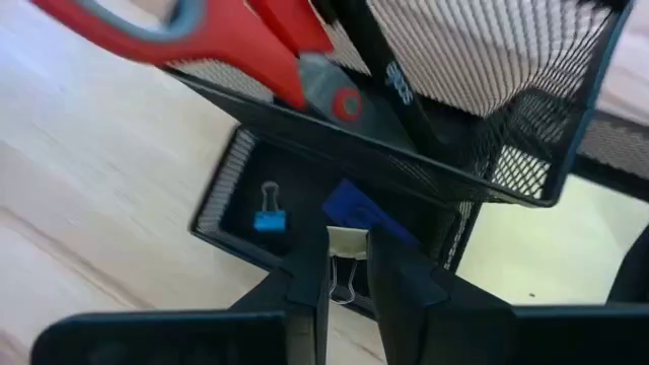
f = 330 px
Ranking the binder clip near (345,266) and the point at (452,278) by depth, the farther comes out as the binder clip near (345,266).
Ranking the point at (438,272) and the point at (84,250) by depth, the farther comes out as the point at (84,250).
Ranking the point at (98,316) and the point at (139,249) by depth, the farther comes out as the point at (139,249).
